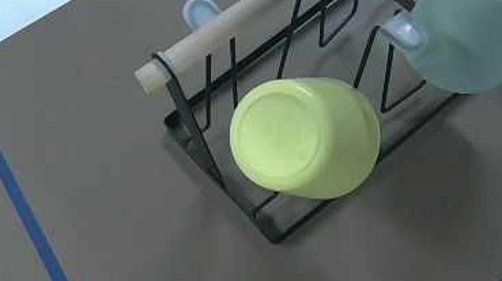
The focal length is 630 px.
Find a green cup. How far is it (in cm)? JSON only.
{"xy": [302, 135], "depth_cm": 32.0}
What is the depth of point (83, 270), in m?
0.472
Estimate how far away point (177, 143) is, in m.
0.502
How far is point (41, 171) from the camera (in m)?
0.507
